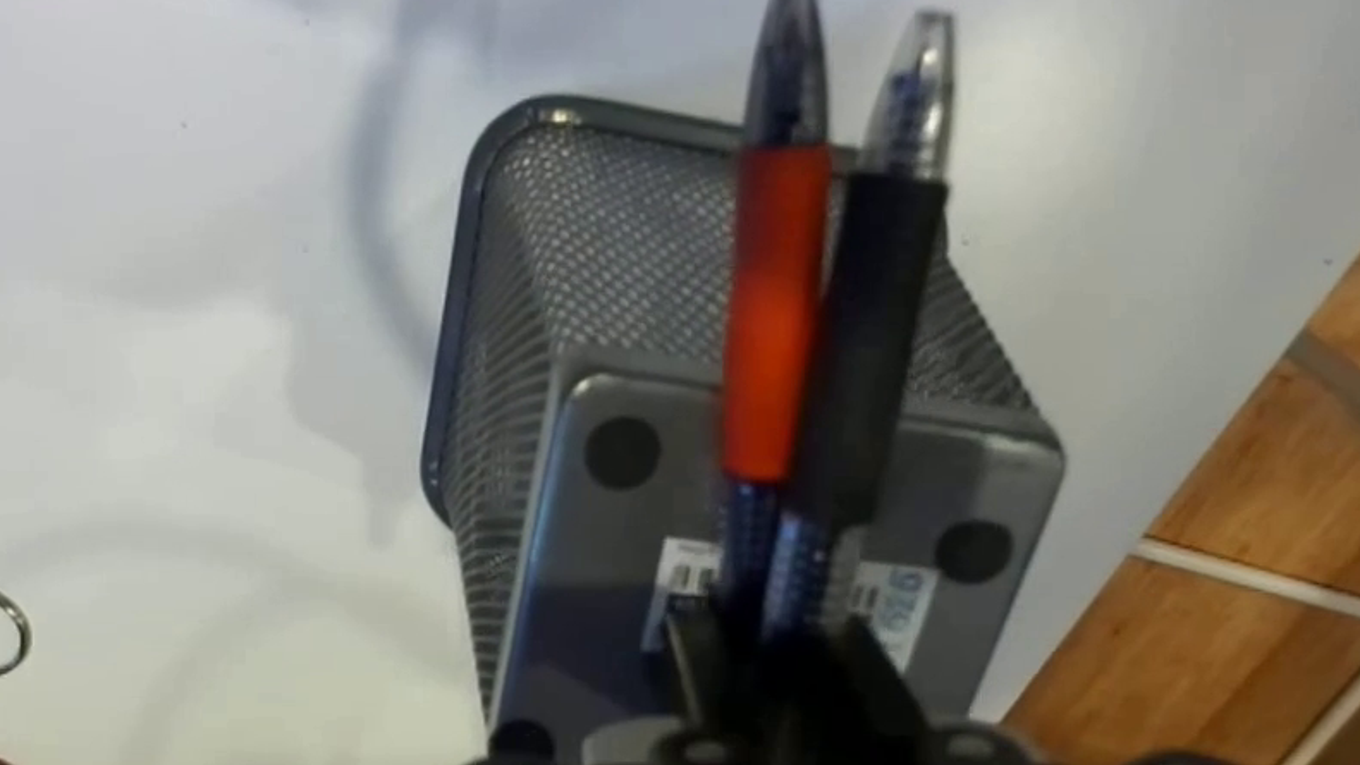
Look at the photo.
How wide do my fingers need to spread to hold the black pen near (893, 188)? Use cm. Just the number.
1.1
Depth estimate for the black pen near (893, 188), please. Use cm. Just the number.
13.9
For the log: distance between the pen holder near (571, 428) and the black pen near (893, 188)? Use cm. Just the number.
4.7
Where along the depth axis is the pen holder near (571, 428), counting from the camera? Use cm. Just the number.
15.9
